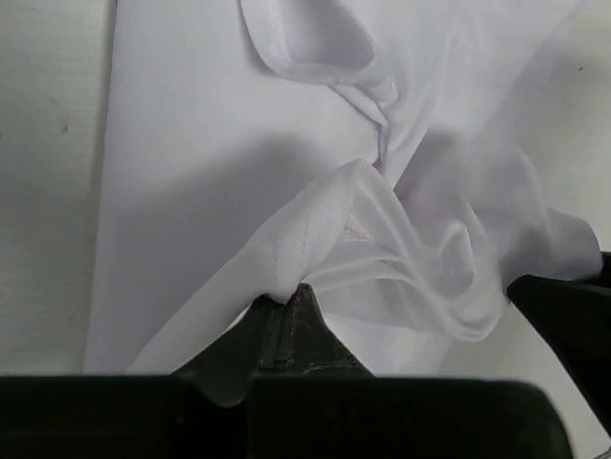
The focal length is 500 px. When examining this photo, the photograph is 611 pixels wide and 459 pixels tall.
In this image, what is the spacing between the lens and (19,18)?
0.442 ft

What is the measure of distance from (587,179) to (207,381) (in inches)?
12.75

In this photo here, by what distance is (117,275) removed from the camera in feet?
0.608

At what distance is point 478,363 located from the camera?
1.201 feet

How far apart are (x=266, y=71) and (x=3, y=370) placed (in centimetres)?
14.6

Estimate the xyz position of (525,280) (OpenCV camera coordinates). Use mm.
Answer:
(91, 21, 204)

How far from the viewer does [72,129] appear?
0.154 meters

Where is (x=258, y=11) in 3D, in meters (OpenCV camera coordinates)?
(-0.016, -0.073, 0.166)

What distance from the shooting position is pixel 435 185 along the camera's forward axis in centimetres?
22.0

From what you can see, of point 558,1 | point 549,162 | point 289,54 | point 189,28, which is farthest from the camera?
point 549,162

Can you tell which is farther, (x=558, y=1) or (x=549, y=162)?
(x=549, y=162)

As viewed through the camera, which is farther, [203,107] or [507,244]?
[507,244]

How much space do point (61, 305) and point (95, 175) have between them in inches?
2.04

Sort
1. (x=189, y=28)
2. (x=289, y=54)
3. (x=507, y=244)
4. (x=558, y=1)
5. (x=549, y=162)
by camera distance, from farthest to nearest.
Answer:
(x=549, y=162) > (x=558, y=1) > (x=507, y=244) > (x=289, y=54) > (x=189, y=28)

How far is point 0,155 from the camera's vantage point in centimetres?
14.8

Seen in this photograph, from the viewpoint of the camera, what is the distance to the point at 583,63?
26.6cm

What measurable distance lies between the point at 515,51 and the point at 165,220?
180mm

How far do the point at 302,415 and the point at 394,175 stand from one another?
0.192 m

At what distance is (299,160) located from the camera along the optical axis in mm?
203

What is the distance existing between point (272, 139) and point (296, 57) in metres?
0.031

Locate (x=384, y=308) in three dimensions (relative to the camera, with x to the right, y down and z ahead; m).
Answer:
(0.031, 0.031, 0.195)

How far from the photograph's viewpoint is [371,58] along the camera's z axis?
0.595 feet
